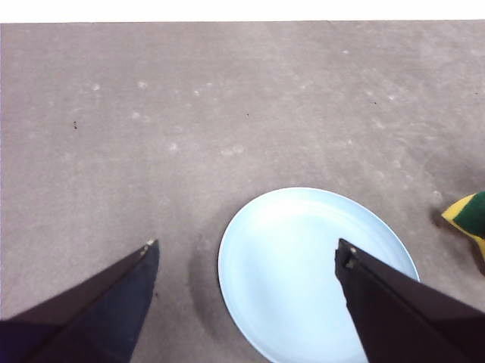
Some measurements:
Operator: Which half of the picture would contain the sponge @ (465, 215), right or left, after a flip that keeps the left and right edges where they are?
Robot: right
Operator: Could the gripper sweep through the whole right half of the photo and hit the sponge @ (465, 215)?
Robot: yes
